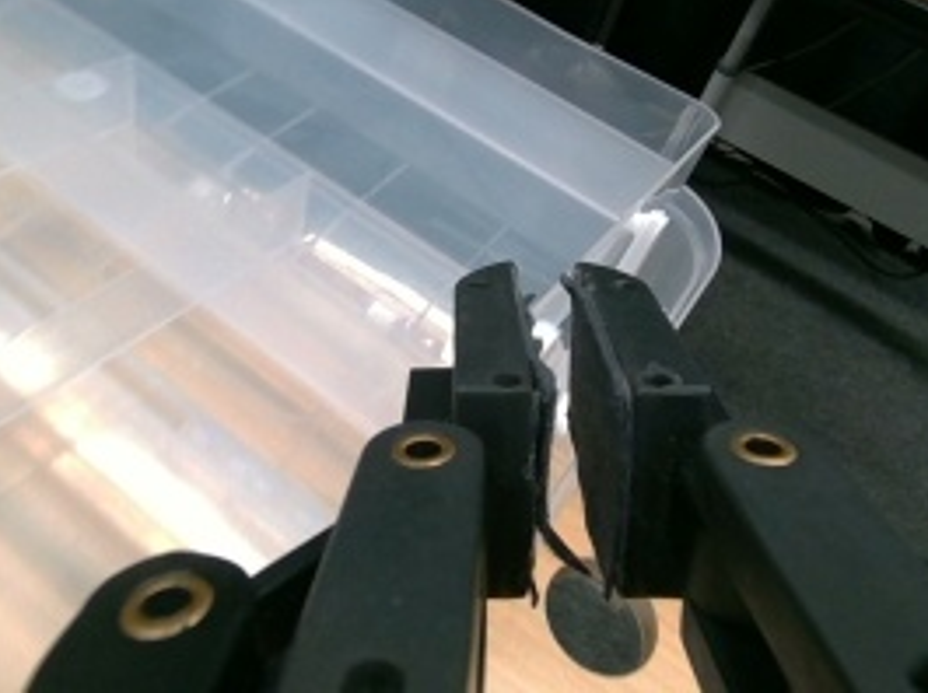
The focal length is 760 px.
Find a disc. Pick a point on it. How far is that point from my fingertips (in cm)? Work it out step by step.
Where the fingertips would meet: pixel (542, 317), depth ≈ 11.2 cm
Disc: pixel (600, 621), depth ≈ 31.6 cm
Forward = object depth - fingertip depth = 31.6 - 11.2 = 20.4 cm
Right of the fingertips ≈ 4.1 cm
Down from the fingertips ≈ 13.9 cm
Distance = √(forward² + right² + down²) = √(20.4² + 4.1² + 13.9²) = 25.0 cm
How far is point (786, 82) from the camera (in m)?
1.583
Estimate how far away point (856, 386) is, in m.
1.448
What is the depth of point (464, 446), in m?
0.072
